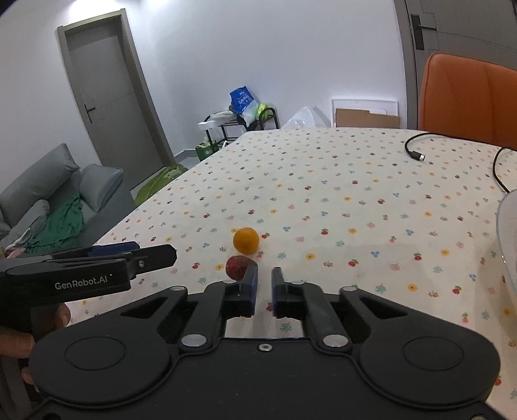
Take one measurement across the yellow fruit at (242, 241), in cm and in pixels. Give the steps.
True size: about 2.3 cm
Endpoints: (233, 241), (259, 241)
Apparent size = 259 - 233 = 26 px
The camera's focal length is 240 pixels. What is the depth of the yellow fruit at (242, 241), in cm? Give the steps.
Depth = focal length * true size / apparent size = 240 * 2.3 / 26 = 21.2 cm
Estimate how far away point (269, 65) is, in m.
1.564
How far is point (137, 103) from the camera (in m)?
2.232
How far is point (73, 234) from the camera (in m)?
1.081
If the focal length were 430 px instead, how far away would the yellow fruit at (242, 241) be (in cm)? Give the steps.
Depth = focal length * true size / apparent size = 430 * 2.3 / 26 = 38.0 cm
